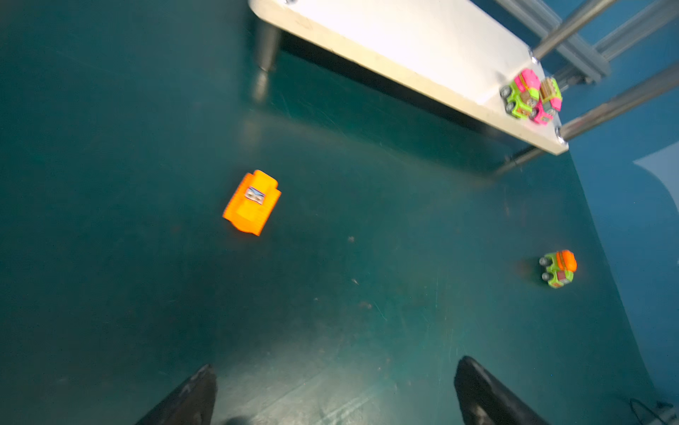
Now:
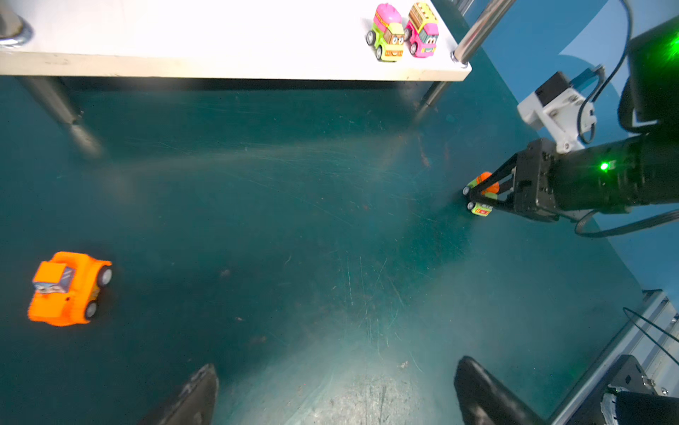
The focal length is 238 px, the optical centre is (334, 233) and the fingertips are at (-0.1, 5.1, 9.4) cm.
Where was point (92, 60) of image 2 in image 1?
[326, 33]
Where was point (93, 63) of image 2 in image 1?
[325, 35]
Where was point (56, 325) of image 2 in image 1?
[238, 228]
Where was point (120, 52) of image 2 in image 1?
[347, 34]
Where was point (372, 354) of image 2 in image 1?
[444, 356]
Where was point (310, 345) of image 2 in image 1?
[401, 328]
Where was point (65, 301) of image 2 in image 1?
[258, 211]
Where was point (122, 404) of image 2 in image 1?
[265, 313]
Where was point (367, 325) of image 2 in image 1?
[444, 330]
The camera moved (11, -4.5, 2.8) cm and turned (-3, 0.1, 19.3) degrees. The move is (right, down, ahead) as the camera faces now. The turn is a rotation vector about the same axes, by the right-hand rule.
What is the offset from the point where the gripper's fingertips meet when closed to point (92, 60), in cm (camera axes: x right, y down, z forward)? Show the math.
In image 1: (326, 33)
Lens distortion: small
Corrected for the turn = (326, 33) rotated by (3, -0.1, -19.3) degrees = (254, 26)
Disparity in x = 254 − 92 = 162 px
Pixels from centre = 254 − 334 = -80 px
Depth = (focal length × move right − pixels from centre × move ahead) / disparity = (238 × 11 − (-80) × 2.8) / 162 = (2618 − (-224)) / 162 = 2842 / 162 = 17.5 cm
Right of the camera ≈ -17.7 cm
Down from the camera ≈ -12.0 cm
From the fingertips = (right, down, depth) − fingertips = (-17.7, -12.0, 17.5) − (-0.1, 5.1, 9.4) = (-17.6, -17.1, 8.1) cm
Between the fingers? no
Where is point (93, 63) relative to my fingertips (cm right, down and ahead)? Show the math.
In image 1: (325, 35)
Lens distortion: small
Corrected for the turn = (325, 35) rotated by (3, -0.1, -19.3) degrees = (254, 28)
Disparity in x = 254 − 93 = 161 px
Pixels from centre = 254 − 334 = -80 px
Depth = (focal length × move right − pixels from centre × move ahead) / disparity = (238 × 11 − (-80) × 2.8) / 161 = (2618 − (-224)) / 161 = 2842 / 161 = 17.7 cm
Right of the camera ≈ -17.9 cm
Down from the camera ≈ -12.0 cm
From the fingertips = (right, down, depth) − fingertips = (-17.9, -12.0, 17.7) − (-0.1, 5.1, 9.4) = (-17.8, -17.1, 8.3) cm
Between the fingers? no
